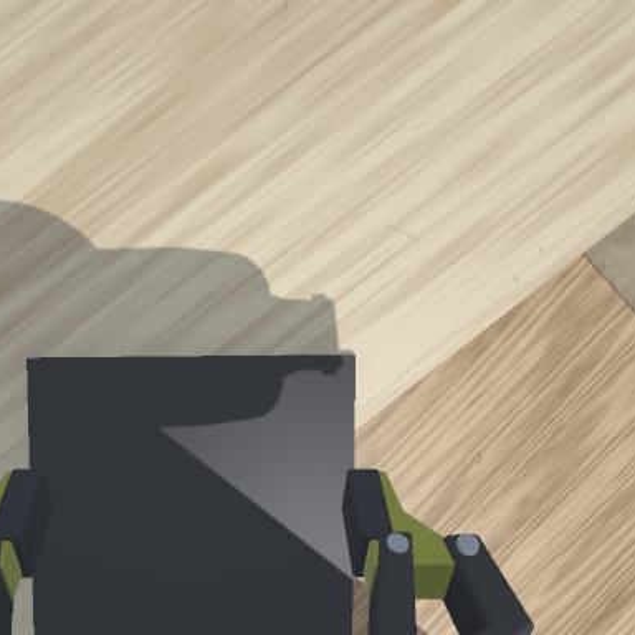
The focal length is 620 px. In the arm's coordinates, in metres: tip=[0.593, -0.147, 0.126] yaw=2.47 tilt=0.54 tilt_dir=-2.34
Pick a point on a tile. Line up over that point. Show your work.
Tile: pixel (194, 493)
Going straight down, the gripper lands at: (198, 435)
Gap right in the image ≈ -0.001 m
Gap up in the image ≈ -0.020 m
Image right, in the arm's axes = (cos(yaw), sin(yaw)) = (cos(2.47), sin(2.47)) = (-0.783, 0.622)
Image up, in the arm's axes = (-sin(yaw), cos(yaw)) = (-0.622, -0.783)
Move = gap right × image right + gap up × image up = -0.001 × (-0.783, 0.622) + (-0.020) × (-0.622, -0.783) = (0.013, 0.015) m
New position = tip + move = (0.593, -0.147) + (0.013, 0.015) = (0.606, -0.132) m
Length of the move = √(0.013² + 0.015²) = 0.01985 m
Lined up before the move (within 0.02 m)? 0.01985 < 0.02, so yes
